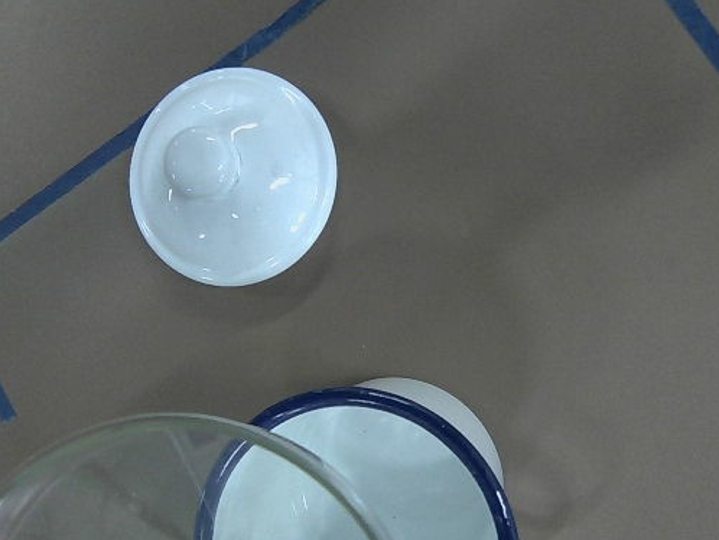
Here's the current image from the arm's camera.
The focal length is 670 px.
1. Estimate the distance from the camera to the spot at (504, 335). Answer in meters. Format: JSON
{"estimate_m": 0.306}
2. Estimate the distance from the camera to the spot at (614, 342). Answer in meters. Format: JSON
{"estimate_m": 0.295}
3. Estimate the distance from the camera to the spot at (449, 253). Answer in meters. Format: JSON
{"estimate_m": 0.314}
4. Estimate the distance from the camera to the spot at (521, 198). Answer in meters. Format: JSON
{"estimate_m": 0.308}
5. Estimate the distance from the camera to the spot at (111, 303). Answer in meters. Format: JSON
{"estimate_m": 0.352}
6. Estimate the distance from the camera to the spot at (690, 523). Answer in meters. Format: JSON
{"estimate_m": 0.283}
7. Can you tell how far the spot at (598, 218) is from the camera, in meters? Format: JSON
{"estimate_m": 0.299}
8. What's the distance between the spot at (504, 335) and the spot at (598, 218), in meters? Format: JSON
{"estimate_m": 0.067}
